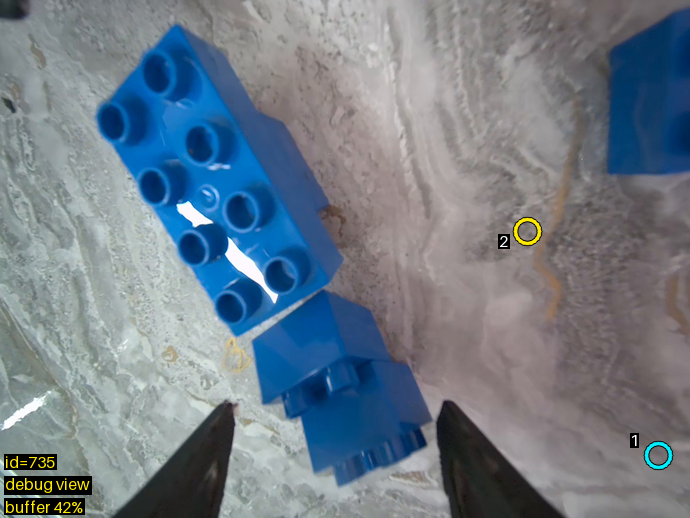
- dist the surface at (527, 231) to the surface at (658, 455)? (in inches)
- 3.5 inches or so.
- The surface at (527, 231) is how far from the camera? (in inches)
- Maybe 3.8 inches.
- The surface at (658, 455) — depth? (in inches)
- Roughly 4.2 inches.
